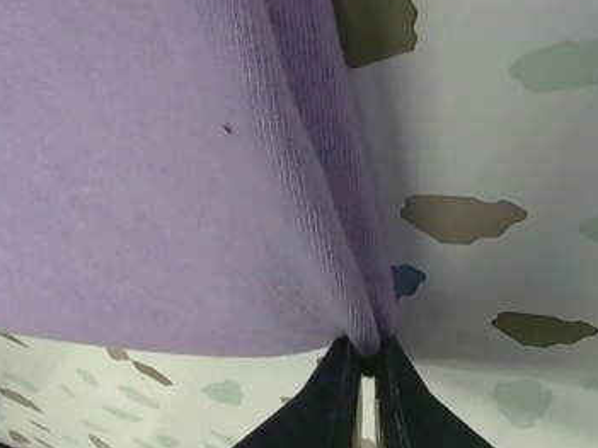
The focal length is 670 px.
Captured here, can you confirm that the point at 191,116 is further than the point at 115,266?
No

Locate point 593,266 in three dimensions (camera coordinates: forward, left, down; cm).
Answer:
(10.5, -4.8, 0.7)

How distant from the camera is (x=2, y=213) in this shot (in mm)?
160

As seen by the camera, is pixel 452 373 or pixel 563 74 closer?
pixel 563 74

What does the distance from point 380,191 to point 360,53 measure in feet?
0.09

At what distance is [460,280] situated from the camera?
12.1 centimetres

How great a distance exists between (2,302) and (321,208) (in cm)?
12.7

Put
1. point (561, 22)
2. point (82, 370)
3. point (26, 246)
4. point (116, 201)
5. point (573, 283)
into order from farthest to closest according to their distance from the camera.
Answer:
point (82, 370) > point (26, 246) > point (116, 201) > point (573, 283) > point (561, 22)

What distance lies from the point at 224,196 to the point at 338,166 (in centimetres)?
2.5

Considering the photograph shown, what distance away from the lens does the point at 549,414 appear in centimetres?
14.2

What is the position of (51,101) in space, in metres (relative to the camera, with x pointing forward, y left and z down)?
(0.125, 0.043, -0.021)

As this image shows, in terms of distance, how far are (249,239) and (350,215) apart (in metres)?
0.02

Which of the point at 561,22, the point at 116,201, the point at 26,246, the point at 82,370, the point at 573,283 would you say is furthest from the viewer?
the point at 82,370

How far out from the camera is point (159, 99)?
4.46 inches

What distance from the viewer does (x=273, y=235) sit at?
124 mm

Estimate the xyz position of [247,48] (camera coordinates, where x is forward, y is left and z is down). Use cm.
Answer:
(9.7, 0.7, -2.5)

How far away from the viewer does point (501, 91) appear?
89 millimetres

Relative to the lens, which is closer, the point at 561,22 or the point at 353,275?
the point at 561,22

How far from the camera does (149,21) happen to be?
0.10 meters

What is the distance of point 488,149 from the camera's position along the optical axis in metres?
0.10

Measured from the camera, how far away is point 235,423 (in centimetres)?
21.9

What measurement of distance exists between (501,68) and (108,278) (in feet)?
0.36

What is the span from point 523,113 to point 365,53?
0.02 m
